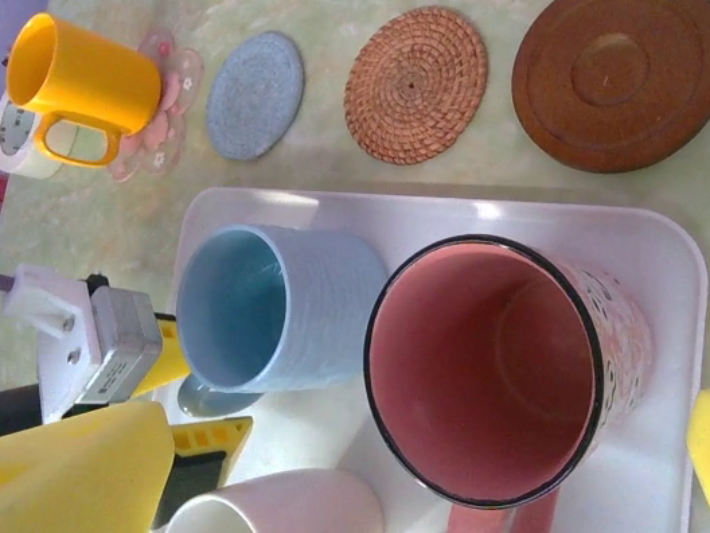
1. From the wrist camera's view, toward which side should the wooden coaster located at column 623, row 62 be moved to get in line with the gripper?
left
2. Is the woven coaster located at column 417, row 82 to the left or right of the white tray located at column 632, row 489 in the image?
left
3. In the wrist camera image, does the blue cup located at column 273, row 300 need to be moved right or left to be at the wooden coaster located at column 623, row 62?
right
4. Does the wooden coaster located at column 623, row 62 need to move down or up in the image so that it reaches the white tray located at column 632, row 489?
down
5. Direction check: does moving the pink cup located at column 506, row 351 to the blue cup located at column 273, row 300 mean going left or right in the image?
left
6. To be placed on the wooden coaster located at column 623, row 62, does the blue cup located at column 273, row 300 have to go down or up in the frame?
up
7. Would moving the gripper ahead by 50 cm carry its fingertips past the blue cup located at column 273, row 300? Yes or no?
yes
